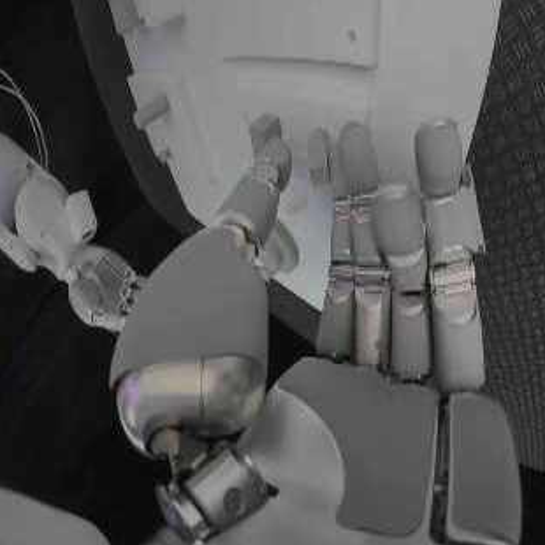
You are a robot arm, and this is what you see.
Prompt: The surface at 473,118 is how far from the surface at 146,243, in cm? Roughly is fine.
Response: 147

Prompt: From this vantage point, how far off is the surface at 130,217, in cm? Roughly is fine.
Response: 142

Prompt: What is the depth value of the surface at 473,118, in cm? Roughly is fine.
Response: 7

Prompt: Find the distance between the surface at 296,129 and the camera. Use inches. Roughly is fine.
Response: 5

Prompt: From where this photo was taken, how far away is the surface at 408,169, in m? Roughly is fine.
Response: 0.11

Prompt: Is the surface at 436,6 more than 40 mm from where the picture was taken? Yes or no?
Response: yes

